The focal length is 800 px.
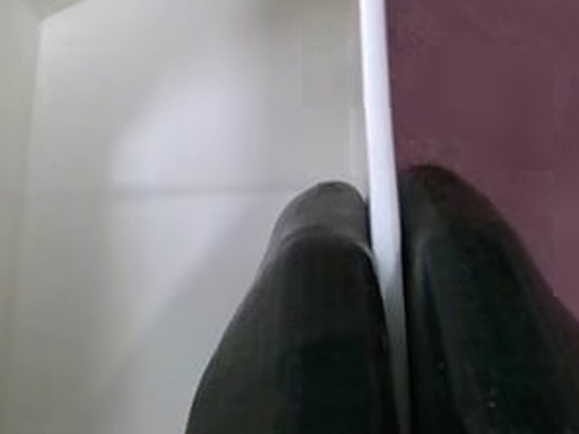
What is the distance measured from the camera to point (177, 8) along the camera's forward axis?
0.552 ft

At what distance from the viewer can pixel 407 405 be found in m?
0.073

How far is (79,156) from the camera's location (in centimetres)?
16.1

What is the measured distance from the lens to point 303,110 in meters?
0.152

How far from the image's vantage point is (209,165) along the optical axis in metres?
0.153

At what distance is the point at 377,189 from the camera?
0.081 metres

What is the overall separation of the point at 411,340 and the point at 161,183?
0.092 metres

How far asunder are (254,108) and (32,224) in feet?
0.160

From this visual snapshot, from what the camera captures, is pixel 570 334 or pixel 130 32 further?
pixel 130 32

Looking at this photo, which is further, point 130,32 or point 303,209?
point 130,32

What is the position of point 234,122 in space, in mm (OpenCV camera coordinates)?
(-11, -18, 155)

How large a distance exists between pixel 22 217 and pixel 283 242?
0.097 meters

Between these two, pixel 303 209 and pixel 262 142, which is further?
pixel 262 142

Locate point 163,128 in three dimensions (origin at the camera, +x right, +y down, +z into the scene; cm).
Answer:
(-2.5, -1.8, 15.9)

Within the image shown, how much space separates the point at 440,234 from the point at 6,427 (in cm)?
10.0

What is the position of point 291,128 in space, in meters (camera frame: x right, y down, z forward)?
(0.000, -0.017, 0.151)

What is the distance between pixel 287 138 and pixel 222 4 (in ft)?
0.119

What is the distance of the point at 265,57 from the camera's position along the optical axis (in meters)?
0.158

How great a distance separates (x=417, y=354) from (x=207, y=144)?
0.093 metres

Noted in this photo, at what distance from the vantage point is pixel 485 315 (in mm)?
65

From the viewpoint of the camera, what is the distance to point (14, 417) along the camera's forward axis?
14.4 centimetres
